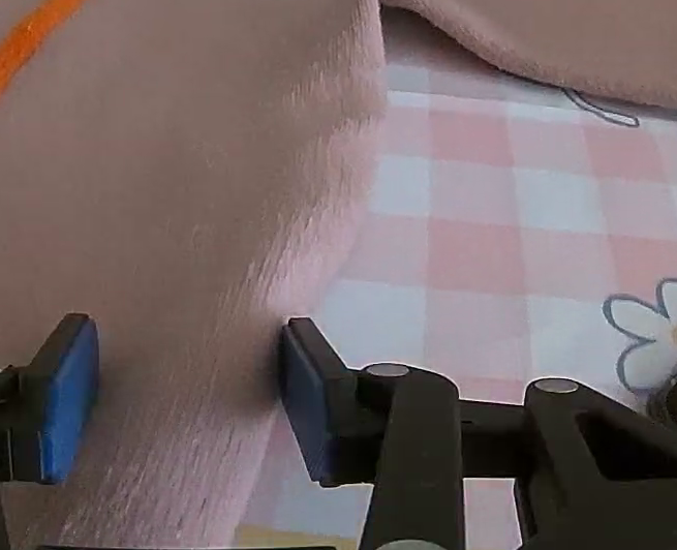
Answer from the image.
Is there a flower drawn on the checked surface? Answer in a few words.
Yes, there is.
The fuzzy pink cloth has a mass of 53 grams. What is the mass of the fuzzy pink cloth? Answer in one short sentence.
The fuzzy pink cloth has a mass of 53 grams.
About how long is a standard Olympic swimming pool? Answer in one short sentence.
A standard Olympic swimming pool is 50 metres long.
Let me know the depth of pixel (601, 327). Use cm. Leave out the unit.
18.3
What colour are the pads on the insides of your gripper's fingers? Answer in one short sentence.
The pads on your gripper's fingers are blue.
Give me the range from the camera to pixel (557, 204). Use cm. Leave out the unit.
21.4
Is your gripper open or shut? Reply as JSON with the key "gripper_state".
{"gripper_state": "open"}
